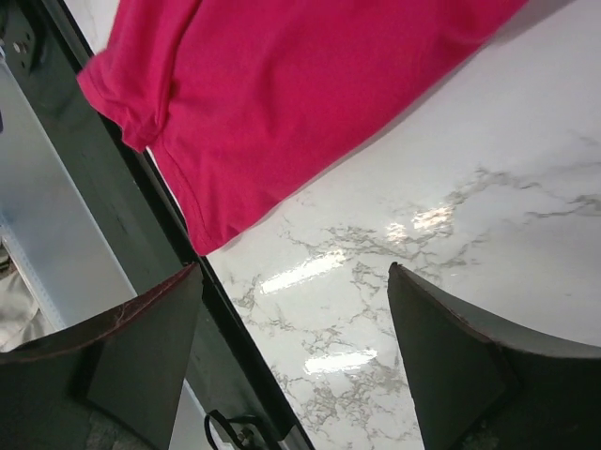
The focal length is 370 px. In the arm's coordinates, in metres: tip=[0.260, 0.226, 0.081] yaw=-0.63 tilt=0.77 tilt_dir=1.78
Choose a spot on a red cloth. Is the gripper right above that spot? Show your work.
Red cloth: at (247, 96)
Where the gripper would land: (368, 225)
Error right in the image ≈ -0.071 m
Error up in the image ≈ 0.066 m
Image right, in the arm's axes = (cos(yaw), sin(yaw)) = (cos(-0.63), sin(-0.63)) = (0.808, -0.589)
Image up, in the arm's axes = (-sin(yaw), cos(yaw)) = (0.589, 0.808)
Move = error right × image right + error up × image up = -0.071 × (0.808, -0.589) + 0.066 × (0.589, 0.808) = (-0.018, 0.095) m
Target = tip + move = (0.260, 0.226) + (-0.018, 0.095) = (0.242, 0.321) m
Length of the move = √((-0.018)² + 0.095²) = 0.097 m
Lined up (within 0.02 m)? 0.097 ≥ 0.02, so no
